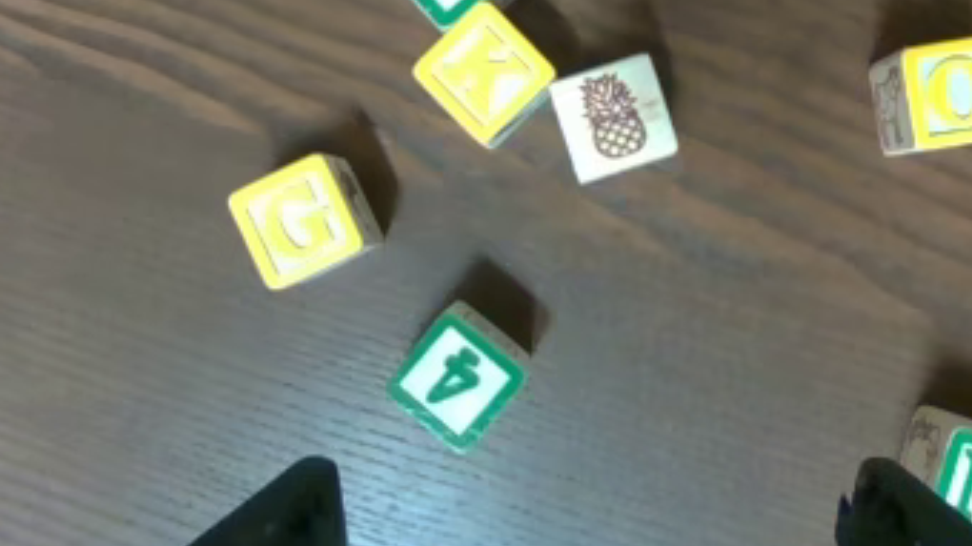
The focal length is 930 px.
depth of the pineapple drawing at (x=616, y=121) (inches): 10
